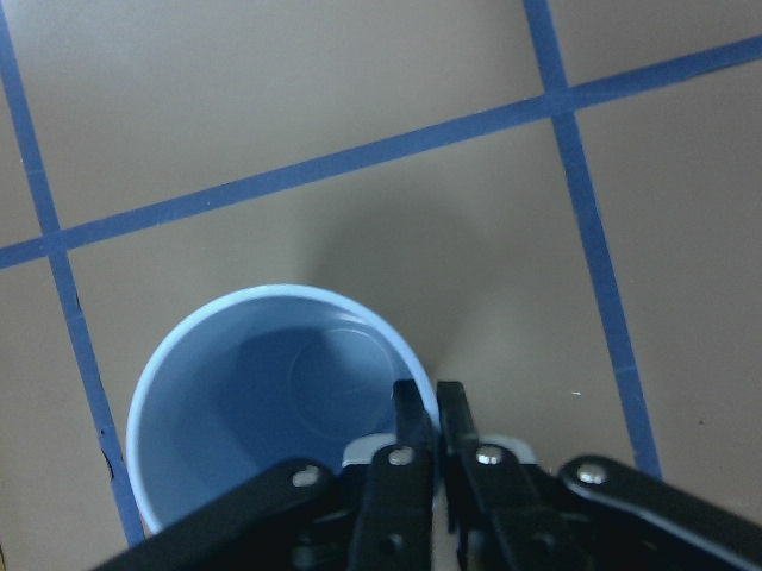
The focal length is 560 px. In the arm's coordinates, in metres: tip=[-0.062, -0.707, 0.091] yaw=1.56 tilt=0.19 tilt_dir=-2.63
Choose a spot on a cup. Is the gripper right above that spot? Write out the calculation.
Cup: pixel (281, 371)
Going straight down, the gripper lands at: (430, 418)
Offset right in the picture ≈ -0.063 m
Offset up in the picture ≈ 0.001 m
Picture right, in the arm's axes = (cos(yaw), sin(yaw)) = (cos(1.56), sin(1.56)) = (0.011, 1.000)
Picture up, in the arm's axes = (-sin(yaw), cos(yaw)) = (-1.000, 0.011)
Move = offset right * picture right + offset up * picture up = -0.063 * (0.011, 1.000) + 0.001 * (-1.000, 0.011) = (-0.002, -0.063) m
New position = tip + move = (-0.062, -0.707) + (-0.002, -0.063) = (-0.064, -0.770) m
Length of the move = sqrt((-0.002)^2 + (-0.063)^2) = 0.063 m
Lined up (within 0.02 m)? 0.063 >= 0.02, so no
